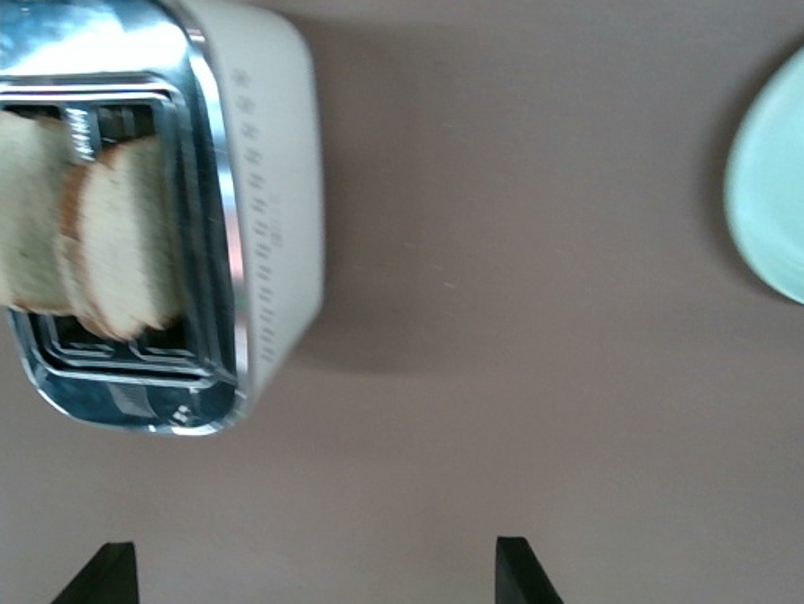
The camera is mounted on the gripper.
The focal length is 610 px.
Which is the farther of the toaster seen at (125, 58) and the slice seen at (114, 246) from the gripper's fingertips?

The toaster.

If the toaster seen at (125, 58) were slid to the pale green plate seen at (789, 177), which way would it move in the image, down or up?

Down.

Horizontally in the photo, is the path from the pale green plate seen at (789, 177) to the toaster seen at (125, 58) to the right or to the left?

Left.

